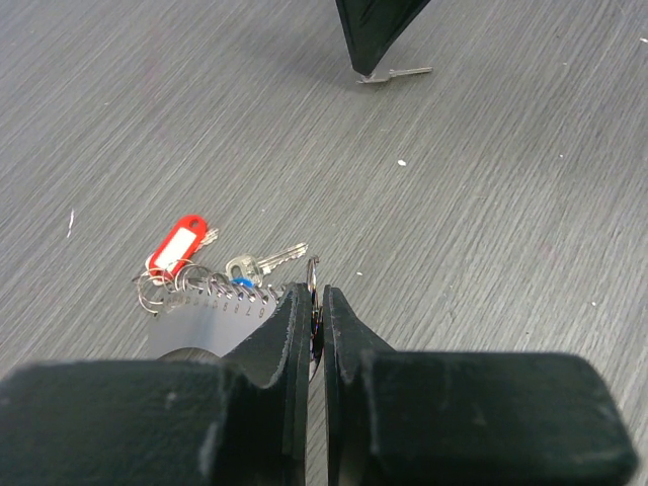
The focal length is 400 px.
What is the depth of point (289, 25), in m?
0.330
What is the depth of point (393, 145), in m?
0.266
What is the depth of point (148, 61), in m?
0.343
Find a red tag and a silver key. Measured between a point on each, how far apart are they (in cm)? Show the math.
Red tag: at (187, 233), depth ~ 26.2 cm
Silver key: at (248, 267), depth ~ 24.8 cm
Gap across the image ~ 4.8 cm
Depth gap = 26.2 - 24.8 = 1.4 cm
Total distance = sqrt(gap across the image**2 + depth gap**2) = sqrt(4.8**2 + 1.4**2) = 5.0 cm
